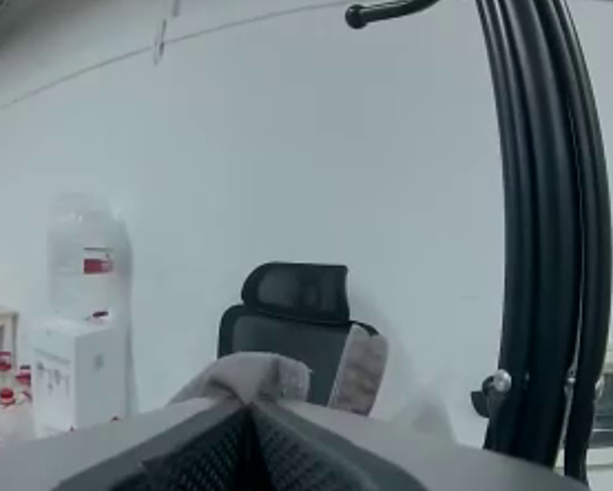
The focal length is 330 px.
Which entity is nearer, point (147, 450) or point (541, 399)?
point (147, 450)

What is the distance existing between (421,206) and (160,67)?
1.311 meters

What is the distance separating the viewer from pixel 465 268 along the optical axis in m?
1.033

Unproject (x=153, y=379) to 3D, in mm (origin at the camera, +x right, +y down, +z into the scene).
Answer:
(-644, 590, 1298)

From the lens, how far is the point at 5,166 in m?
1.662

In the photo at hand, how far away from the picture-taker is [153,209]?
1.330 metres

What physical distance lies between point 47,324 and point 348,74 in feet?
5.112

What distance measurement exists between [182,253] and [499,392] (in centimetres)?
127.6

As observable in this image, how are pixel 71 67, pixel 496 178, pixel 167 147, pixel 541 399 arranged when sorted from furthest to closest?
pixel 71 67
pixel 167 147
pixel 496 178
pixel 541 399

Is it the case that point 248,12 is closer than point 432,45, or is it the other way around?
point 432,45

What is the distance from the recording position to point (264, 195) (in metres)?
1.210

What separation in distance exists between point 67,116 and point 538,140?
2112 mm

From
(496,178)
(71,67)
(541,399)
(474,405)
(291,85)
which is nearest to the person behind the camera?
(541,399)

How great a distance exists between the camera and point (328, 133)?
116.2cm

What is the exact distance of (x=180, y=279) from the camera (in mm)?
1283

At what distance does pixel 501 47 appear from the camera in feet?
0.530

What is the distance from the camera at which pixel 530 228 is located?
0.508 feet

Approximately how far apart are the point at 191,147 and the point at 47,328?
968 millimetres

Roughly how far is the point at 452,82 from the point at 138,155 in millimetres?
1318

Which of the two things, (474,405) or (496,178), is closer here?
(474,405)

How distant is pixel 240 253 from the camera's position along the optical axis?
1.223 meters

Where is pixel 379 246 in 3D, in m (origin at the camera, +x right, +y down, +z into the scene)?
(0.240, 0.004, 1.103)

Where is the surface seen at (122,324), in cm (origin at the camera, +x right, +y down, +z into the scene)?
(-79.8, 35.6, 131.6)
